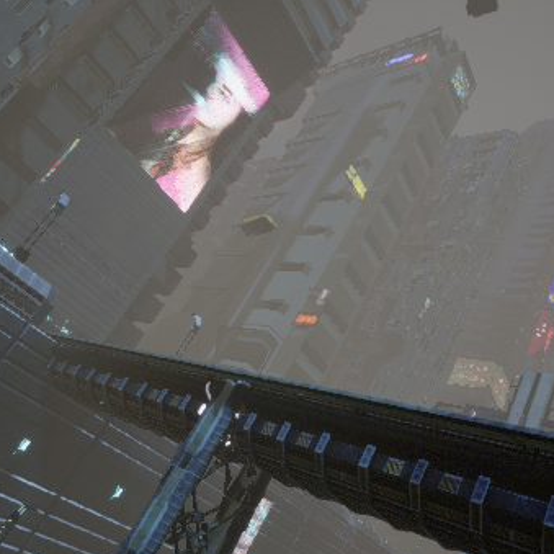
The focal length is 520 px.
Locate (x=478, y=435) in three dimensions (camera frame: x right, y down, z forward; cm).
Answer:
(418, 330, 1019)

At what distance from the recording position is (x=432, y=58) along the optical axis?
274 ft

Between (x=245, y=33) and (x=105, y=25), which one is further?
(x=245, y=33)

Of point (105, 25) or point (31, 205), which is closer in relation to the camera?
point (31, 205)

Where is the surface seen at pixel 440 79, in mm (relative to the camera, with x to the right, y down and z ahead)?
(24625, -28414, 82291)

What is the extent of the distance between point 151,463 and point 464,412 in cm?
2315

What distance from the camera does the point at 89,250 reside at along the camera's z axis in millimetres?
37760

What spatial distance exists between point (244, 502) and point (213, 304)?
56.1 meters

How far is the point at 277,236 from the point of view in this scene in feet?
241

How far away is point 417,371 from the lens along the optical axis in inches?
2859

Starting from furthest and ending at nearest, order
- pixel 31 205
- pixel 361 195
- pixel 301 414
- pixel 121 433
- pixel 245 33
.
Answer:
pixel 361 195 > pixel 245 33 > pixel 31 205 > pixel 121 433 > pixel 301 414

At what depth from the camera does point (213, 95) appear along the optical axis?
6577cm

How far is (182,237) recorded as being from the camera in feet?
152

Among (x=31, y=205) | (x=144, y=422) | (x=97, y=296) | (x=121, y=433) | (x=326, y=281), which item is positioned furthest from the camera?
(x=326, y=281)

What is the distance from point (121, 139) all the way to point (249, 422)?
52327 mm

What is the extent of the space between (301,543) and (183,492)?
26.8 m

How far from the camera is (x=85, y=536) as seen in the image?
25.4 m

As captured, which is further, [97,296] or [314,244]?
[314,244]

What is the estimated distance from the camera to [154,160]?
6312 cm

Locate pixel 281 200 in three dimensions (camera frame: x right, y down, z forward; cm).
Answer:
(105, -1045, 7939)

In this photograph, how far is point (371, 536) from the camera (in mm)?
43347

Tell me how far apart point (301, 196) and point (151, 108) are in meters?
23.3

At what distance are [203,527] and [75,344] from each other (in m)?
12.7
